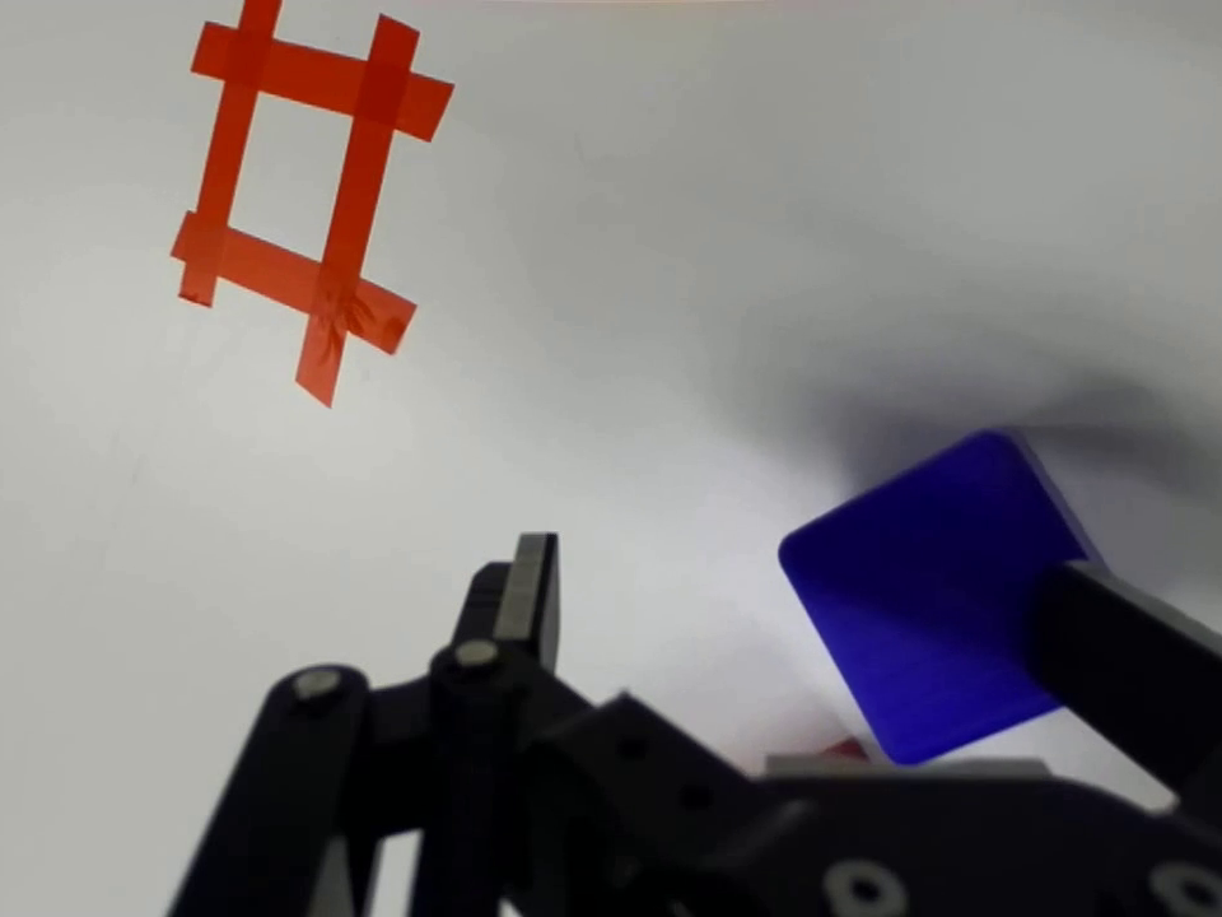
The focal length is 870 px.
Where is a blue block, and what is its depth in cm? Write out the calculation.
Position in the image: (915, 568)
Edge pixels: (838, 667), (1080, 533)
Span in the image = √((1080 − 838)² + (667 − 533)²) = 277 px
True span ≈ 5.0 cm
Depth = focal length × true span ÷ span in the image = 870 × 5.0 ÷ 277 = 15.7 cm
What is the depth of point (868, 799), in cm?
8.4
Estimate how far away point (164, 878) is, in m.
0.351
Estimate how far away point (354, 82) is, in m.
0.284
